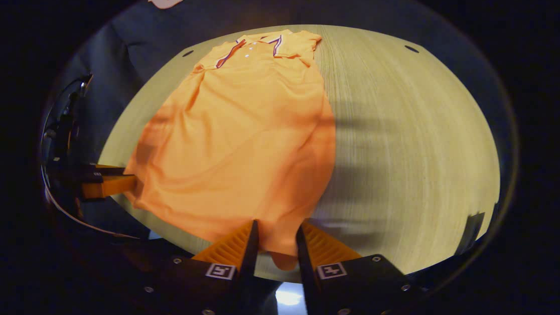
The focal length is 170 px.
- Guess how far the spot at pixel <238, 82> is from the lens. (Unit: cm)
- ~22.1 centimeters
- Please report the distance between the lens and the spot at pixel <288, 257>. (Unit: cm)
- ~11.9 centimeters
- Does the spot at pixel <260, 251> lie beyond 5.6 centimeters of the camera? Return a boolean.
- true
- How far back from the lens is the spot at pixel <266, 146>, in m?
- ~0.161 meters
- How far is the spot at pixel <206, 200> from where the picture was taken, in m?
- ~0.148 meters
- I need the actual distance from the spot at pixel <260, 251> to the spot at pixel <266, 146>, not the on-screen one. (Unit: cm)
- ~11.7 centimeters
